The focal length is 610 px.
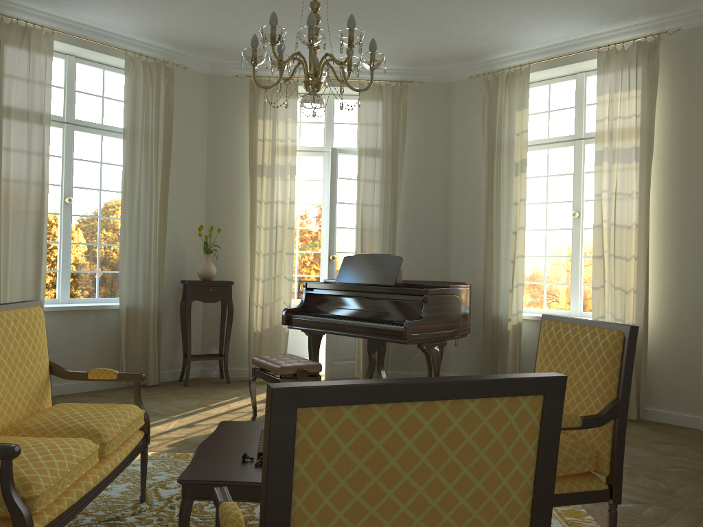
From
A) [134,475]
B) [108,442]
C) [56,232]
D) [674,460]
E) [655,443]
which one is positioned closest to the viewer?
[108,442]

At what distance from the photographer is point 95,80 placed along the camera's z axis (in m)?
6.42

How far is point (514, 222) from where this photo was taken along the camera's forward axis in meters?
6.20

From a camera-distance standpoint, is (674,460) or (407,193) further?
(407,193)

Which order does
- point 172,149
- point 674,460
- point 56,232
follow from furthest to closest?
point 172,149 > point 56,232 > point 674,460

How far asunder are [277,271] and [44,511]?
4808mm

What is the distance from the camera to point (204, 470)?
2408 millimetres

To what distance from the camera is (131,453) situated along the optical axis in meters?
2.97

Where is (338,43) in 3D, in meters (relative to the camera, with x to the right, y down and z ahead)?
(-0.14, -2.26, 6.24)

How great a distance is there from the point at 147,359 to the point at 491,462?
18.4ft

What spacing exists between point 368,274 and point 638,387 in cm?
261

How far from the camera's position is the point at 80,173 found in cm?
632

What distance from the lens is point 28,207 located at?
545 centimetres

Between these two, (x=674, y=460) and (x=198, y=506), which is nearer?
(x=198, y=506)

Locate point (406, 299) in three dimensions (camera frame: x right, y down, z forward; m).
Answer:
(0.45, 0.29, 4.98)

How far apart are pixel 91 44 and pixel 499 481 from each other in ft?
20.2

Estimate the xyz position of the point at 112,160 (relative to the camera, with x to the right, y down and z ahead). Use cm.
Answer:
(-257, -111, 656)

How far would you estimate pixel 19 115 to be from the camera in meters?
5.44

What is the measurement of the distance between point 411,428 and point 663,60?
18.0ft

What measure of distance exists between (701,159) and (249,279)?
15.4 feet

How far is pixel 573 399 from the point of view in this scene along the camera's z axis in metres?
2.88

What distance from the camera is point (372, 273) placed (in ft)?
17.7

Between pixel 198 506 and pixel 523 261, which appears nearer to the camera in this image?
pixel 198 506
